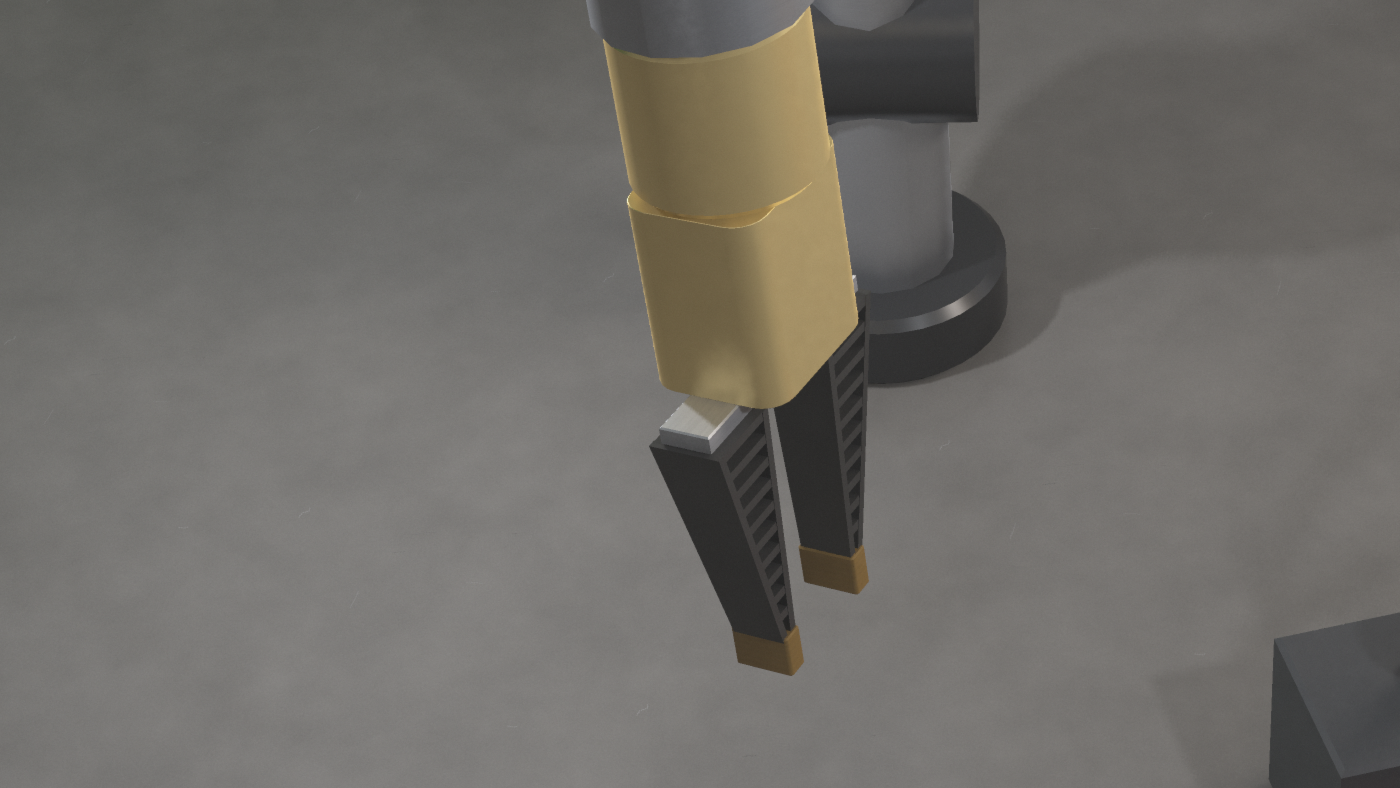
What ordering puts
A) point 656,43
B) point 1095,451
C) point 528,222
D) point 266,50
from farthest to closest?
point 266,50, point 528,222, point 1095,451, point 656,43

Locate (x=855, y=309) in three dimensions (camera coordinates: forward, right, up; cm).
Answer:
(101.9, 4.5, 2.4)

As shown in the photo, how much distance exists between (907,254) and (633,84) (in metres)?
0.549

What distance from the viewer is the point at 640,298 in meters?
1.563

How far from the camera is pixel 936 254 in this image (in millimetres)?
1496

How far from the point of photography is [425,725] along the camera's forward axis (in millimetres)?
1377

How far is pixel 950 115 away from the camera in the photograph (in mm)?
1432

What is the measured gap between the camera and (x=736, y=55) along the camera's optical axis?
93.5 centimetres

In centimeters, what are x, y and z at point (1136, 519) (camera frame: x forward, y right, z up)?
(143.2, 17.6, -5.1)

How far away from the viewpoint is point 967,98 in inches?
55.84

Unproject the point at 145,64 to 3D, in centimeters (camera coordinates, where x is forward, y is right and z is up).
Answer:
(172.8, -27.0, 16.0)

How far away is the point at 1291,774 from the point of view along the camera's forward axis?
1.284 meters

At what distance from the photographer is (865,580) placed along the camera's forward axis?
1084 millimetres

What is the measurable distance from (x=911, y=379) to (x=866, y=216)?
0.076m

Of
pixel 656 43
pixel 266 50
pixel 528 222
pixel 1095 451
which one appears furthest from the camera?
pixel 266 50

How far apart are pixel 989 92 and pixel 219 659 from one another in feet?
1.561

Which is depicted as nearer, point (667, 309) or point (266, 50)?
point (667, 309)

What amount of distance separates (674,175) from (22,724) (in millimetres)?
542

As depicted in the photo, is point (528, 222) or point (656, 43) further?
point (528, 222)

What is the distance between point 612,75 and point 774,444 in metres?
0.540

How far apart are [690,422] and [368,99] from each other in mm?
730

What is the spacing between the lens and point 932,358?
4.911ft

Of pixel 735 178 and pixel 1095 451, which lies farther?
pixel 1095 451
